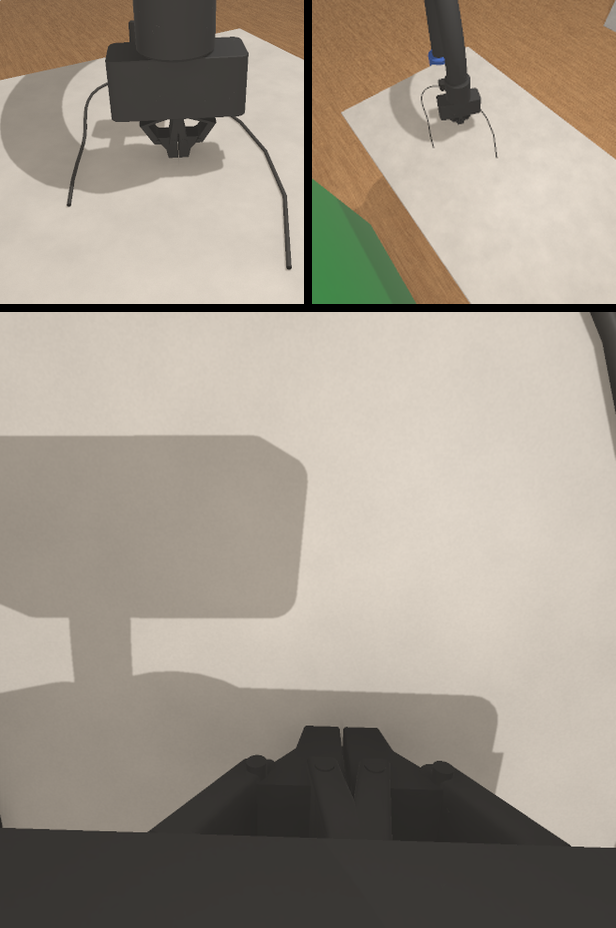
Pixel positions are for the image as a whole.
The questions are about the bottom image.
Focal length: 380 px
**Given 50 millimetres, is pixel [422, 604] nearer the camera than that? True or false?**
False

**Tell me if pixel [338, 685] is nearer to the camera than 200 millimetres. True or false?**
True

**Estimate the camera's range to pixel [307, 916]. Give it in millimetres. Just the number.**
39

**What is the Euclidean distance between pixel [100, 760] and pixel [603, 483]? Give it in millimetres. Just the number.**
151

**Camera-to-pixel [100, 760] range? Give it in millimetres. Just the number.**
111

